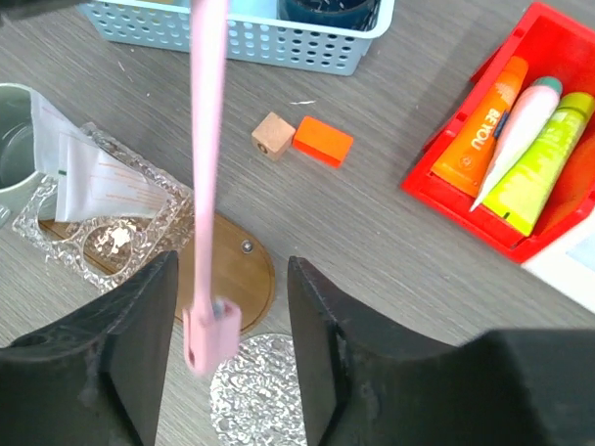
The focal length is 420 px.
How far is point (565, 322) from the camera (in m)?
0.372
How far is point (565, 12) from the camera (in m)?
0.427
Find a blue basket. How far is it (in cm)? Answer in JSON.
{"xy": [271, 41], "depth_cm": 38.8}
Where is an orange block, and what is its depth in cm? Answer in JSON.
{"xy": [320, 141], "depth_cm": 39.2}
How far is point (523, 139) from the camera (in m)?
0.343
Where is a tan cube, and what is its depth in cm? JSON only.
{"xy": [274, 132], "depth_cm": 39.2}
